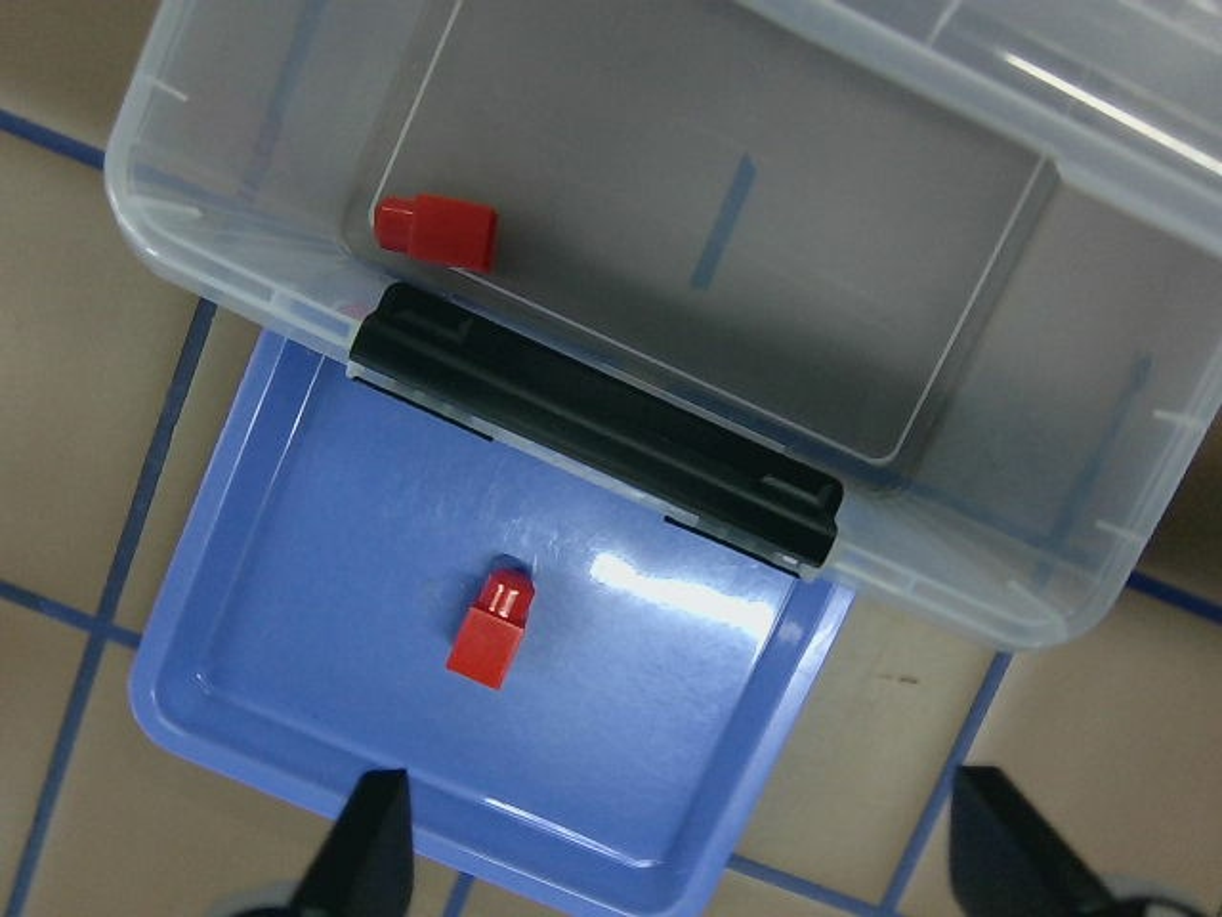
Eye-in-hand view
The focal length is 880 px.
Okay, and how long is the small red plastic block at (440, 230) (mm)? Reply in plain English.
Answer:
My estimate is 59 millimeters.
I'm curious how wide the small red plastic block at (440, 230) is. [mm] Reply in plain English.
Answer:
Roughly 30 millimeters.
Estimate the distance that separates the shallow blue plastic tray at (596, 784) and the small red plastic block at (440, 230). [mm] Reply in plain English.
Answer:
I'd say 314 millimeters.
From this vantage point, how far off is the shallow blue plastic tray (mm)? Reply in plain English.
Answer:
The depth is 503 millimeters.
